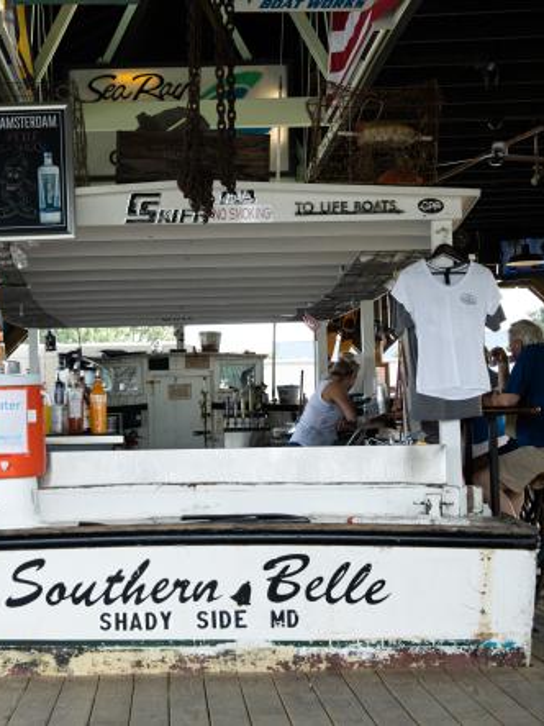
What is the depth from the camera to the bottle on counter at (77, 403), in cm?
634.4
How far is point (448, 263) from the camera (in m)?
5.926
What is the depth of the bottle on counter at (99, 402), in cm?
631.2
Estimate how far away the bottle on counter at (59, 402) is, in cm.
631.2
